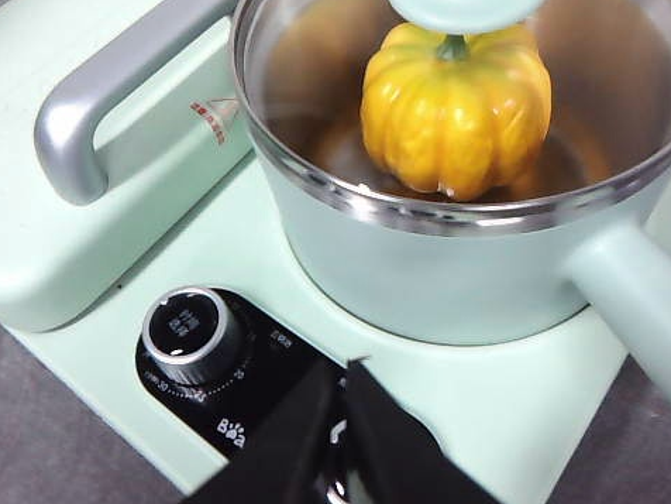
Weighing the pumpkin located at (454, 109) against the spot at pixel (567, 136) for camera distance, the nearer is the pumpkin located at (454, 109).
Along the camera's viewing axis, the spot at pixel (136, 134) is 10.6 inches out.
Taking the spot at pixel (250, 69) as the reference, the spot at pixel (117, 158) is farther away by 1.7 inches.
